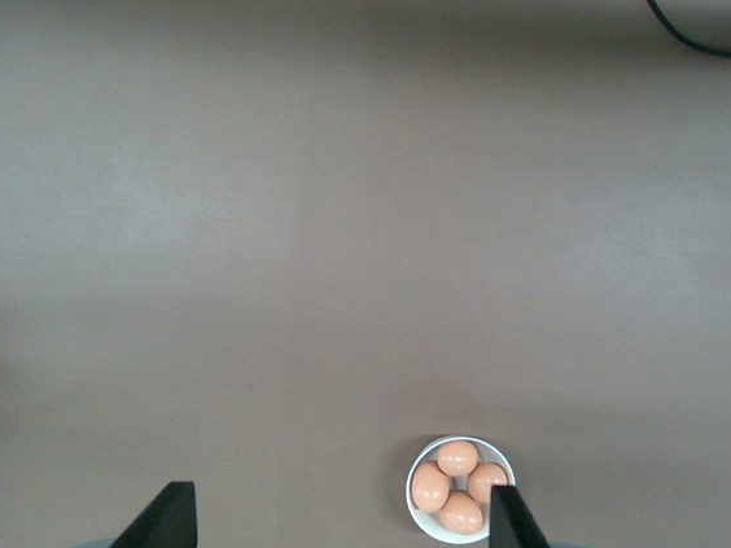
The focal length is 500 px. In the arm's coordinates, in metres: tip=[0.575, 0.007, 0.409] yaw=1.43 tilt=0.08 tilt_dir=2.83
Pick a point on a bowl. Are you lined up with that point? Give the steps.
Bowl: at (487, 454)
Going straight down, the gripper lands at: (362, 354)
Offset right in the picture ≈ 0.139 m
Offset up in the picture ≈ -0.114 m
Picture right, in the arm's axes = (cos(yaw), sin(yaw)) = (cos(1.43), sin(1.43)) = (0.140, 0.990)
Picture up, in the arm's axes = (-sin(yaw), cos(yaw)) = (-0.990, 0.140)
Move = offset right * picture right + offset up * picture up = 0.139 * (0.140, 0.990) + (-0.114) * (-0.990, 0.140) = (0.132, 0.122) m
New position = tip + move = (0.575, 0.007) + (0.132, 0.122) = (0.707, 0.129) m
Distance to move = sqrt(0.132^2 + 0.122^2) = 0.180 m
Lined up (within 0.02 m)? 0.180 >= 0.02, so no
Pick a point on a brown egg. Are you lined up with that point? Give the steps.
Brown egg: at (462, 517)
Going straight down, the gripper lands at: (362, 354)
Offset right in the picture ≈ 0.101 m
Offset up in the picture ≈ -0.166 m
Picture right, in the arm's axes = (cos(yaw), sin(yaw)) = (cos(1.43), sin(1.43)) = (0.140, 0.990)
Picture up, in the arm's axes = (-sin(yaw), cos(yaw)) = (-0.990, 0.140)
Move = offset right * picture right + offset up * picture up = 0.101 * (0.140, 0.990) + (-0.166) * (-0.990, 0.140) = (0.178, 0.077) m
New position = tip + move = (0.575, 0.007) + (0.178, 0.077) = (0.753, 0.084) m
Distance to move = sqrt(0.178^2 + 0.077^2) = 0.194 m
Lined up (within 0.02 m)? 0.194 >= 0.02, so no
